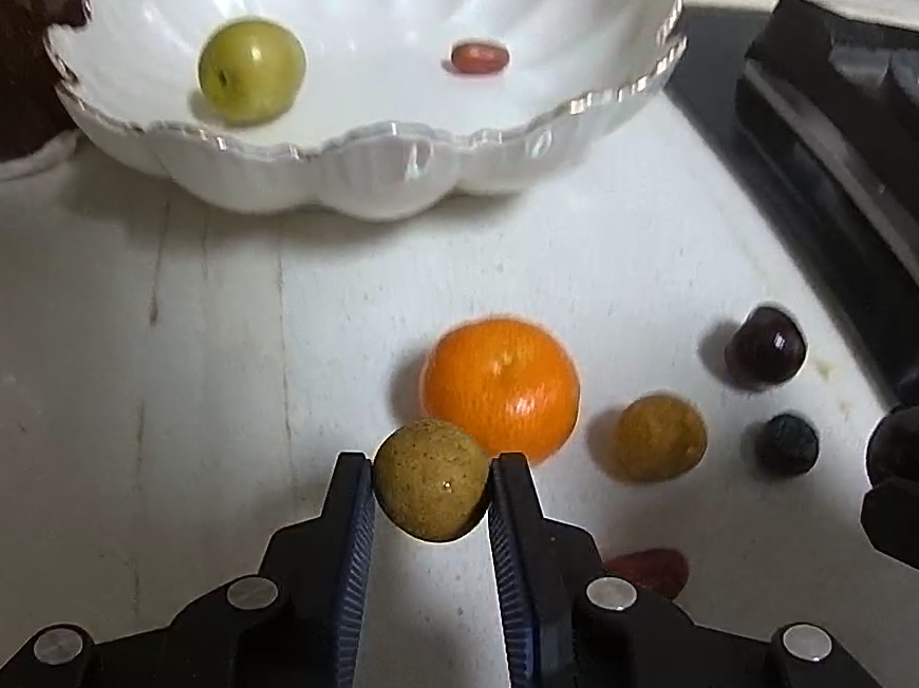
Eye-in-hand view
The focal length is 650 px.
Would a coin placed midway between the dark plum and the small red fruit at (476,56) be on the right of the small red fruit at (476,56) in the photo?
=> yes
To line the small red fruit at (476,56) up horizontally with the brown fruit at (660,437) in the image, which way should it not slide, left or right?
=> left
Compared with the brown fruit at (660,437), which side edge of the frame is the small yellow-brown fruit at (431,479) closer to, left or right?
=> left
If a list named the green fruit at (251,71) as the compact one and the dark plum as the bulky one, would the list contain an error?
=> yes
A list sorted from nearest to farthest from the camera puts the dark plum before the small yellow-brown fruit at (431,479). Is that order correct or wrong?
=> wrong
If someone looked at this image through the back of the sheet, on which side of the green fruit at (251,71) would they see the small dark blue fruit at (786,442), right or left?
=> left
